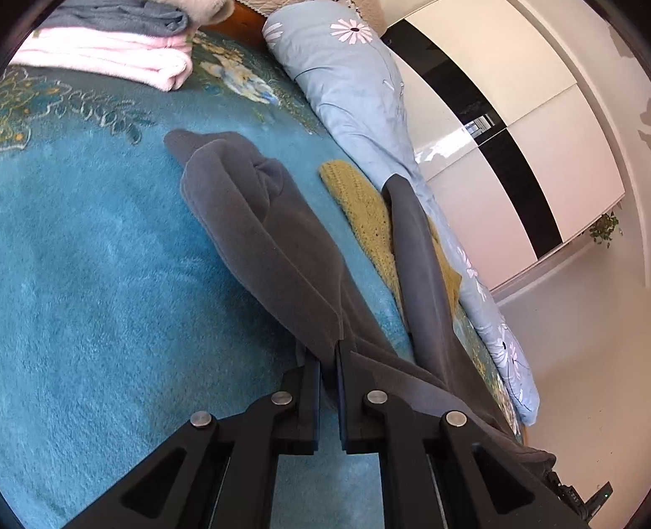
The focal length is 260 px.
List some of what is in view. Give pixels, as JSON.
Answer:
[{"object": "grey trousers", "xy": [258, 228]}]

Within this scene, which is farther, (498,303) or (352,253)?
(498,303)

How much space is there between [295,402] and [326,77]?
736 millimetres

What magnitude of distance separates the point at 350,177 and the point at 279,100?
0.289 meters

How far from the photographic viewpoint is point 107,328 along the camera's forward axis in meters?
0.076

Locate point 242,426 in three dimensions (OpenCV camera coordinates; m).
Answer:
(-0.023, 0.045, 0.059)

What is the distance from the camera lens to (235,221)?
0.335ft

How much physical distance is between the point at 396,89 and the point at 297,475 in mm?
937

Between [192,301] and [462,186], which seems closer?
[192,301]

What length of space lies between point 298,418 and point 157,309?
3.23 inches

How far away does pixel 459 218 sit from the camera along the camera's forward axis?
5.504 ft

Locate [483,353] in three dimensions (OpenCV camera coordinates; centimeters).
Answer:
(46.1, 24.9, 61.2)

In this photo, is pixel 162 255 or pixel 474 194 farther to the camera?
pixel 474 194

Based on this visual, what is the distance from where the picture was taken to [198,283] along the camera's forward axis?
0.415 feet

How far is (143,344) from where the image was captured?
0.283ft

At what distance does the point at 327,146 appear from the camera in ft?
1.660

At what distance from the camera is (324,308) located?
0.380 ft

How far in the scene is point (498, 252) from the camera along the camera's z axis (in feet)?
5.447
